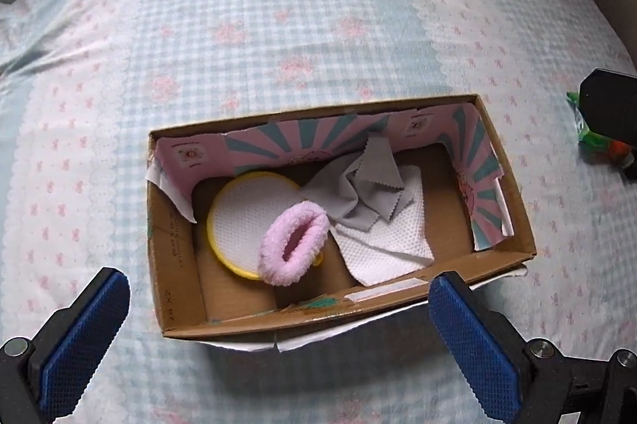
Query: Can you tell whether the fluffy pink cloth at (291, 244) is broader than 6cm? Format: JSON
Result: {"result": false}
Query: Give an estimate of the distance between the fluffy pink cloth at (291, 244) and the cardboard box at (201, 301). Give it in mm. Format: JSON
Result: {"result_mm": 105}
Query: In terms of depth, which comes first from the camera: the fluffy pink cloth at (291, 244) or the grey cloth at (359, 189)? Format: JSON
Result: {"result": "fluffy pink cloth"}
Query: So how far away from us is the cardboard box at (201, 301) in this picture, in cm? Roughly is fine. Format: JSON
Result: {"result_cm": 32}
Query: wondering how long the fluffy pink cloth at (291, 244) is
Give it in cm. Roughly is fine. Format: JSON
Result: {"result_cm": 8}
